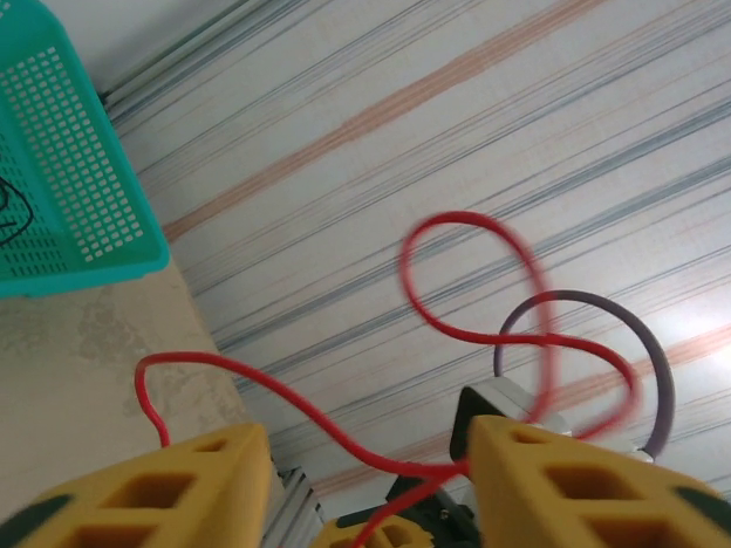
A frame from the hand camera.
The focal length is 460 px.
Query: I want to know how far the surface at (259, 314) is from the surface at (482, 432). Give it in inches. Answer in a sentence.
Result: In the real scene, the surface at (259, 314) and the surface at (482, 432) are separated by 29.0 inches, point to point.
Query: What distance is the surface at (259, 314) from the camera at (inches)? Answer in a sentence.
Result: The camera sees the surface at (259, 314) at a depth of 31.1 inches.
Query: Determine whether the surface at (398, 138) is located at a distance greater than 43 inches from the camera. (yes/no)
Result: no
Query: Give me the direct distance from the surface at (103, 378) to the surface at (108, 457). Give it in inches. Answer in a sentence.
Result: The direct distance between the surface at (103, 378) and the surface at (108, 457) works out to 3.4 inches.
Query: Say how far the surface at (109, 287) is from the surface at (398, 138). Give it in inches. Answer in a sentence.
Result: The distance separating the surface at (109, 287) and the surface at (398, 138) is roughly 18.3 inches.
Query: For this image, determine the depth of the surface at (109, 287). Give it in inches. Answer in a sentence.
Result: The distance from the camera to the surface at (109, 287) is 22.8 inches.
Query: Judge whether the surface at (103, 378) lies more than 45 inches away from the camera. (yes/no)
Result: no
